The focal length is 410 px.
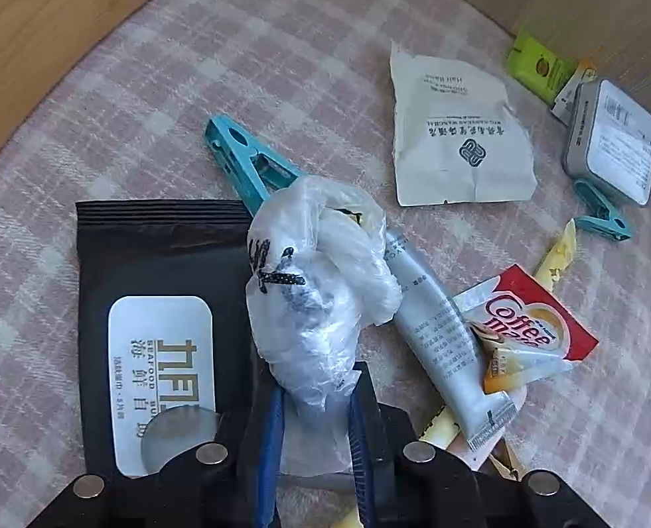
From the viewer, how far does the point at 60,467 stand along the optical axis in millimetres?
126

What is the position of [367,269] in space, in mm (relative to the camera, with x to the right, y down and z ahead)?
(11, 1, 106)

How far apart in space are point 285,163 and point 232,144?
0.075ft

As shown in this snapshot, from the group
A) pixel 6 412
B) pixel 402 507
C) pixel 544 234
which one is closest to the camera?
pixel 402 507

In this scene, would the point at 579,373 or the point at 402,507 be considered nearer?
the point at 402,507

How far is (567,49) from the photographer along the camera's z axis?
0.221 meters

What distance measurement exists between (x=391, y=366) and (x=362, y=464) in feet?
0.296

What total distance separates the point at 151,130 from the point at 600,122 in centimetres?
24.5

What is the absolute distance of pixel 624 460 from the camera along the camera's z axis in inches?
7.56

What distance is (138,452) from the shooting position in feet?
0.408

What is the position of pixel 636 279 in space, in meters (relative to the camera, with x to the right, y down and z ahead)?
(0.214, 0.010, 0.221)

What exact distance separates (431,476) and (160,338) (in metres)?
0.104

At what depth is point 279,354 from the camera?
102 millimetres

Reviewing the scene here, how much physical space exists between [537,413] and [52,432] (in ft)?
0.745

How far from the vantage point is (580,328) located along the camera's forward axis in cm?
15.4

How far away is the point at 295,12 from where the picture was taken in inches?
7.69

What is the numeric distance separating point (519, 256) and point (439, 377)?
0.087 meters

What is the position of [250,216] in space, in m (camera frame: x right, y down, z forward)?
(-0.029, -0.019, 0.155)

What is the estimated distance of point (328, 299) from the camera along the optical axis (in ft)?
0.333

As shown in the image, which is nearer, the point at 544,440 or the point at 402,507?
the point at 402,507

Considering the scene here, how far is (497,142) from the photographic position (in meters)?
0.180

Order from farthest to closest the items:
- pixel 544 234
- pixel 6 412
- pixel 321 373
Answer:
1. pixel 544 234
2. pixel 6 412
3. pixel 321 373
